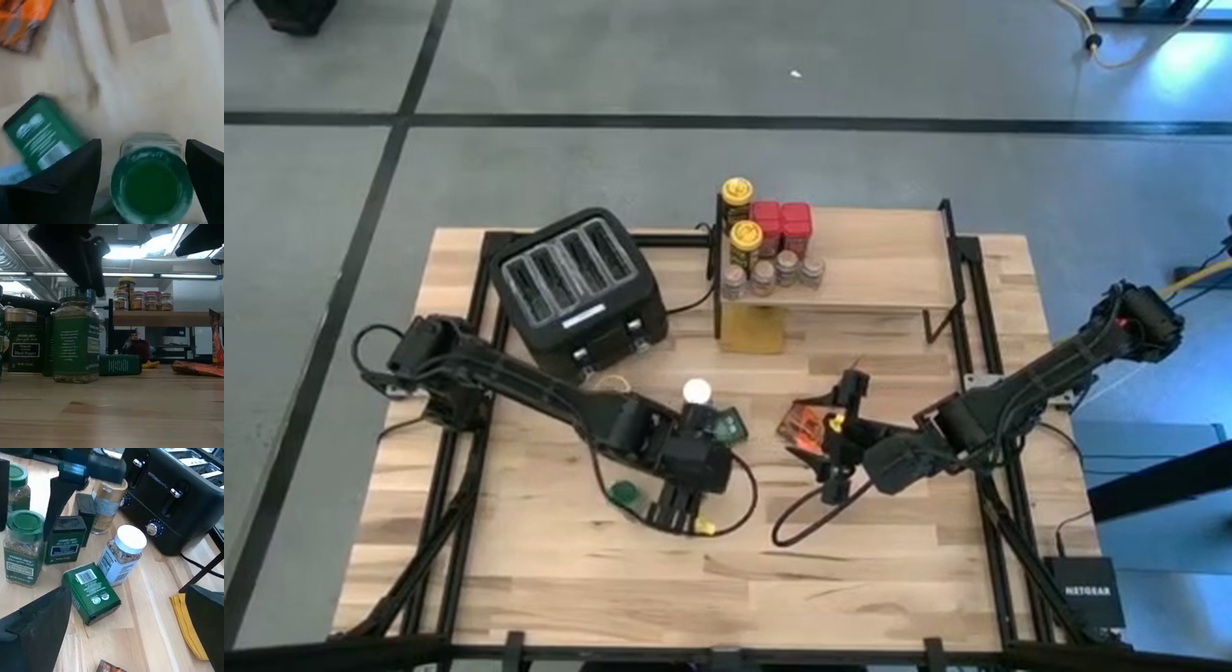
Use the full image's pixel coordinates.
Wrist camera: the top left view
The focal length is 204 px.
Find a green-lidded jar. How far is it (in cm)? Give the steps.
Location: (151, 184)
Opposite edges: (111, 179), (190, 179)
Size in the image = 190 - 111 = 79 px
Real size ≈ 4.0 cm
Depth = focal length × real size / size in the image = 204 × 4.0 / 79 = 10.3 cm
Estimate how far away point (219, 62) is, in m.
0.207
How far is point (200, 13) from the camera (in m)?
0.211
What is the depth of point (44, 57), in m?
0.234
